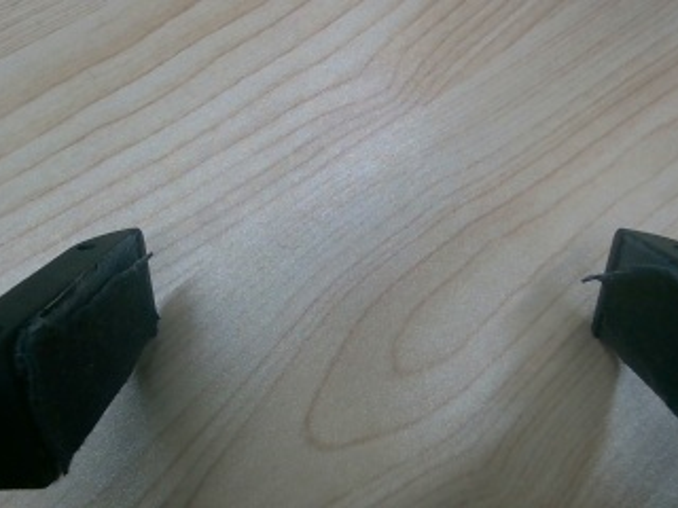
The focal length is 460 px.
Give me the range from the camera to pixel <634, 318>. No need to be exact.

I'd say 3 inches.

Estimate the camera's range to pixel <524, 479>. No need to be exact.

3 inches, roughly.

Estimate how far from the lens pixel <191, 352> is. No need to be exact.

About 4 inches from the camera.

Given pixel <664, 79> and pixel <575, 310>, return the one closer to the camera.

Pixel <575, 310> sits closer.

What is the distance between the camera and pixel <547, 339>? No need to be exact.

Close to 4 inches.

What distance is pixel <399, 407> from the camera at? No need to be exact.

4 inches, roughly.

